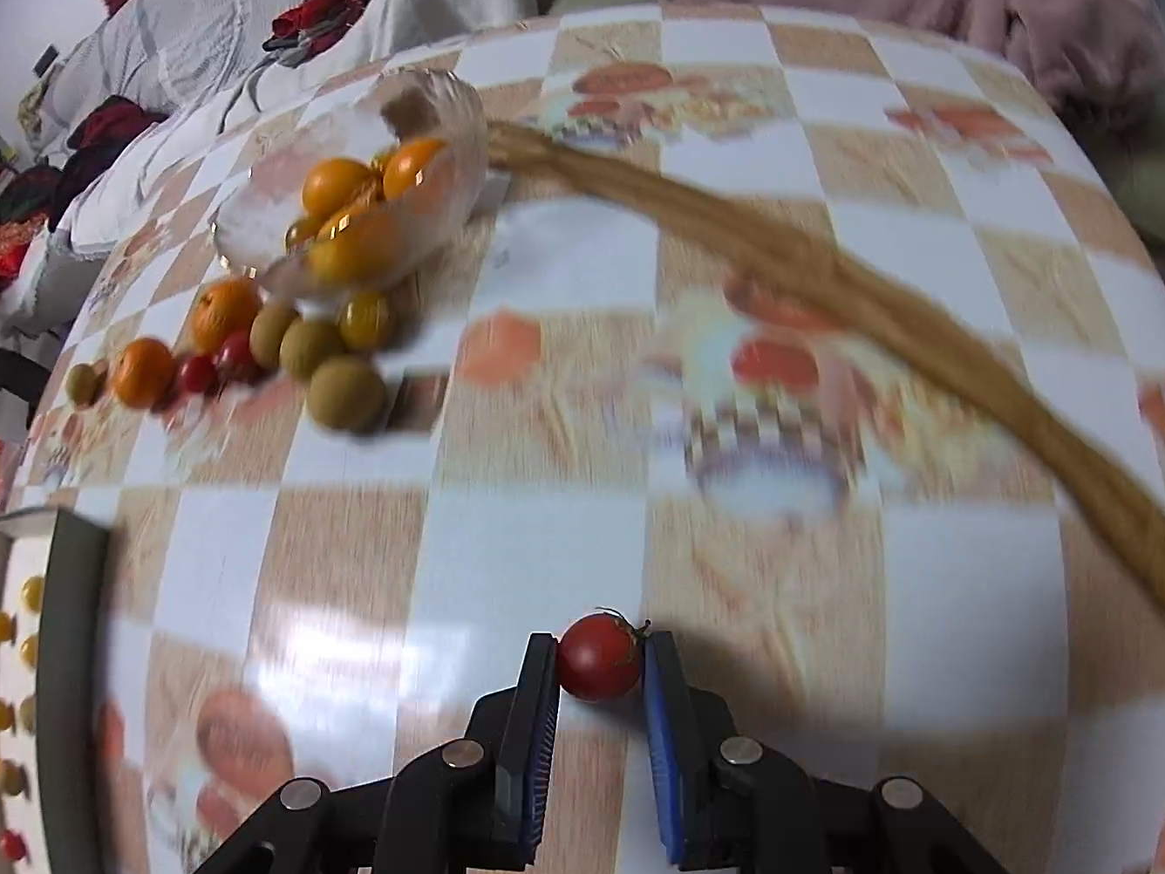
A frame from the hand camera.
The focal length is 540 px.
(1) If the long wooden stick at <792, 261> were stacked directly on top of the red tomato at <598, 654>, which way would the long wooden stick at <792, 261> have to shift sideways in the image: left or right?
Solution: left
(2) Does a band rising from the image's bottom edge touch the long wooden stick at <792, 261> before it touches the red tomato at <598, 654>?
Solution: no
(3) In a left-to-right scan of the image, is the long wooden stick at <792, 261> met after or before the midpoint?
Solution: after
